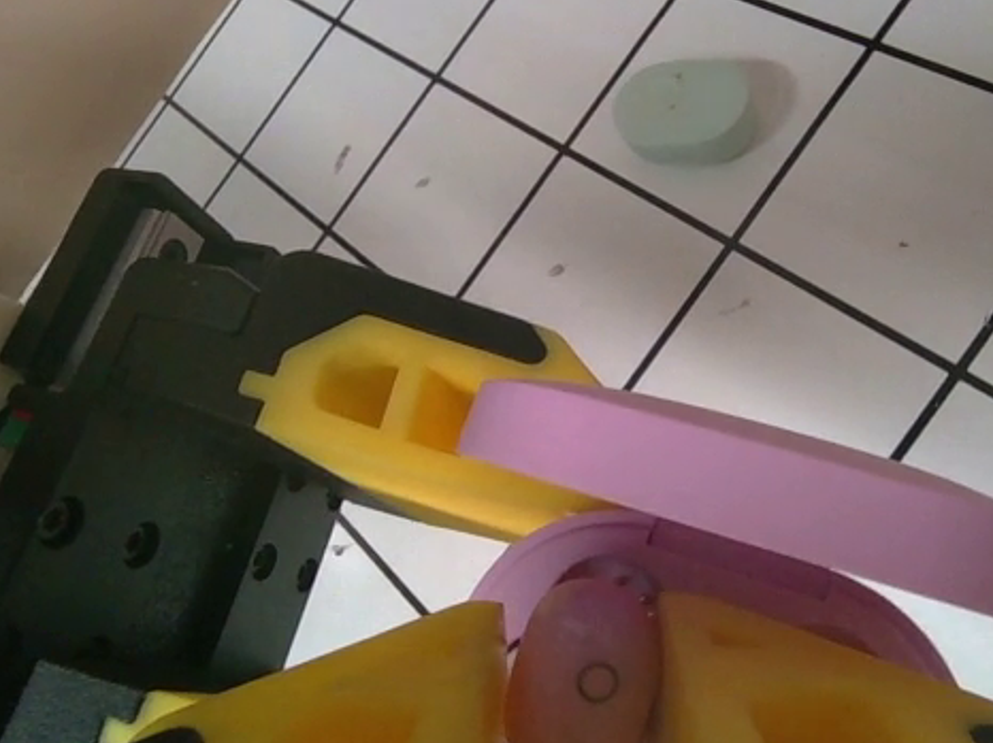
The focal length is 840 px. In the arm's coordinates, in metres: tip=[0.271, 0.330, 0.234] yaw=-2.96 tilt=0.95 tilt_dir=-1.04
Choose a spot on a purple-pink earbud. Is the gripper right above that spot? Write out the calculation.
Purple-pink earbud: pixel (587, 682)
Spot straight below the gripper: (580, 642)
Gap right in the picture ≈ 0.005 m
Gap up in the picture ≈ -0.005 m
Picture right, in the arm's axes = (cos(yaw), sin(yaw)) = (cos(-2.96), sin(-2.96)) = (-0.984, -0.181)
Picture up, in the arm's axes = (-sin(yaw), cos(yaw)) = (0.181, -0.984)
Move = gap right · picture right + gap up · picture up = 0.005 · (-0.984, -0.181) + (-0.005) · (0.181, -0.984) = (-0.006, 0.004) m
Goal = tip + move = (0.271, 0.330) + (-0.006, 0.004) = (0.265, 0.334) m
Distance to move = √((-0.006)² + 0.004²) = 0.007 m
Lined up (within 0.02 m)? 0.007 < 0.02, so yes
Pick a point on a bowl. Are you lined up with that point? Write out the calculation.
Bowl: pixel (819, 605)
Spot straight below the gripper: (580, 642)
Gap right in the picture ≈ 0.024 m
Gap up in the picture ≈ 0.003 m
Picture right, in the arm's axes = (cos(yaw), sin(yaw)) = (cos(-2.96), sin(-2.96)) = (-0.984, -0.181)
Picture up, in the arm's axes = (-sin(yaw), cos(yaw)) = (0.181, -0.984)
Move = gap right · picture right + gap up · picture up = 0.024 · (-0.984, -0.181) + 0.003 · (0.181, -0.984) = (-0.023, -0.007) m
Goal = tip + move = (0.271, 0.330) + (-0.023, -0.007) = (0.248, 0.323) m
Distance to move = √((-0.023)² + (-0.007)²) = 0.024 m
Lined up (within 0.02 m)? 0.024 ≥ 0.02, so no
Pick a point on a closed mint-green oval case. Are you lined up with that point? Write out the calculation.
Closed mint-green oval case: pixel (687, 111)
Spot straight below the gripper: (580, 642)
Gap right in the picture ≈ -0.035 m (as if seen from straight overhead; perspective puts the point's pixel right of the landing spot)
Gap up in the picture ≈ 0.211 m
Picture right, in the arm's axes = (cos(yaw), sin(yaw)) = (cos(-2.96), sin(-2.96)) = (-0.984, -0.181)
Picture up, in the arm's axes = (-sin(yaw), cos(yaw)) = (0.181, -0.984)
Move = gap right · picture right + gap up · picture up = -0.035 · (-0.984, -0.181) + 0.211 · (0.181, -0.984) = (0.073, -0.201) m
Goal = tip + move = (0.271, 0.330) + (0.073, -0.201) = (0.344, 0.129) m
Distance to move = √(0.073² + (-0.201)²) = 0.214 m
Lined up (within 0.02 m)? 0.214 ≥ 0.02, so no
